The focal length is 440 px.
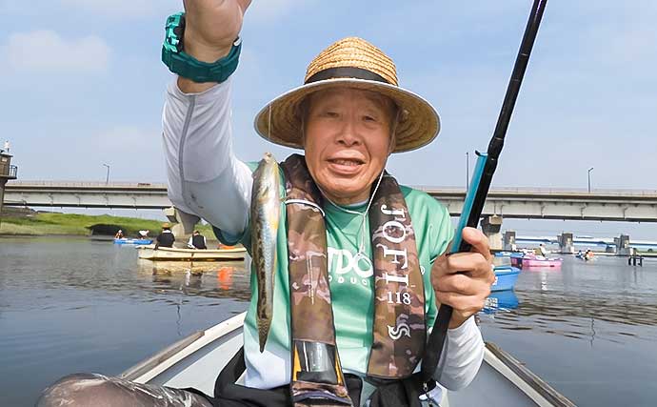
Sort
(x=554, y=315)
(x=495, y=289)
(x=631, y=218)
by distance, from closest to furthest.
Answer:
(x=554, y=315) → (x=495, y=289) → (x=631, y=218)

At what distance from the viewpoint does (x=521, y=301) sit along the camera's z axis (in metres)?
15.1

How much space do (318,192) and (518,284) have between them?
21410mm

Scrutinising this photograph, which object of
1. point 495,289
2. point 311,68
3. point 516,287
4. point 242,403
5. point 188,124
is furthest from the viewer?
point 516,287

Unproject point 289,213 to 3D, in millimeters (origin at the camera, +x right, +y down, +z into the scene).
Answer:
(-186, 50, 2131)

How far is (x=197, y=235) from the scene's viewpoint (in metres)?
24.7

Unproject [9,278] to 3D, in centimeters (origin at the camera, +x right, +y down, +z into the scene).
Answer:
(-1048, 247, 1455)

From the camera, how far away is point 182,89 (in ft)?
4.75

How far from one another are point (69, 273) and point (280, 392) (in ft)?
59.9

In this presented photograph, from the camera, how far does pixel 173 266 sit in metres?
21.8

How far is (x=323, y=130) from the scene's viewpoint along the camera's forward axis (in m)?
2.13

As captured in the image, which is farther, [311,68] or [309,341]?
[311,68]

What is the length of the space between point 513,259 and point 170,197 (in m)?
38.2

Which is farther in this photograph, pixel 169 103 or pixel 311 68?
pixel 311 68

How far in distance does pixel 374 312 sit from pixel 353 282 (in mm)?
169

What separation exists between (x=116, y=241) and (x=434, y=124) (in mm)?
48744

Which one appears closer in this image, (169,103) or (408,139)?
(169,103)

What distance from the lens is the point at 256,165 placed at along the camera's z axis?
7.17ft

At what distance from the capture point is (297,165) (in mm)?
2316

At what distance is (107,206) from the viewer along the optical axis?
135 ft

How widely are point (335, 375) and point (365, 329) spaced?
0.31m

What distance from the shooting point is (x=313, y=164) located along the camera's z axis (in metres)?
2.19

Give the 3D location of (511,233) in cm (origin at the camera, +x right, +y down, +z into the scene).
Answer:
(2570, 414, 6203)
